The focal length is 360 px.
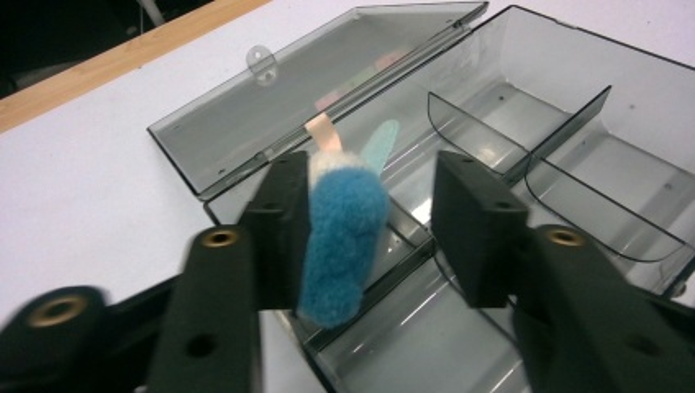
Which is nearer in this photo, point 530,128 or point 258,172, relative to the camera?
point 258,172

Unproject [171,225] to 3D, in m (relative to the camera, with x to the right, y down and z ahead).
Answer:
(-0.095, 0.015, 0.191)

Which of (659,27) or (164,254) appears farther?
(659,27)

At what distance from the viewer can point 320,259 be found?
4.82 inches

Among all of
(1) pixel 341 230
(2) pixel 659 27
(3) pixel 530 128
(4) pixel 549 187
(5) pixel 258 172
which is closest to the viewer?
(1) pixel 341 230

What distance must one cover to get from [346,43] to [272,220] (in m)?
0.22

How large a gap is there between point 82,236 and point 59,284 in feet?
0.09

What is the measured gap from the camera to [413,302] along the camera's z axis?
146mm

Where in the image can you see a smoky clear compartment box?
[564,123]

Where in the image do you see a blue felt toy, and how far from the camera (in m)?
[340, 241], 0.123 m

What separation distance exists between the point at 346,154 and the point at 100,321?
9.8cm

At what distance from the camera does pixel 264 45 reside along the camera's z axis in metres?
0.28

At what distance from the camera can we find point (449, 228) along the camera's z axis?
0.10 metres

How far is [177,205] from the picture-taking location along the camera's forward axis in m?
0.20

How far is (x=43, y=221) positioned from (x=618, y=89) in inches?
12.38

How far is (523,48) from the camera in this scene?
0.19 meters

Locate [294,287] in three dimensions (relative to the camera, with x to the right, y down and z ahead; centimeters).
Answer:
(-1.3, 2.2, 8.5)

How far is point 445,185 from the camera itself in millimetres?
101

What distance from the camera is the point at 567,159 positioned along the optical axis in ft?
0.57
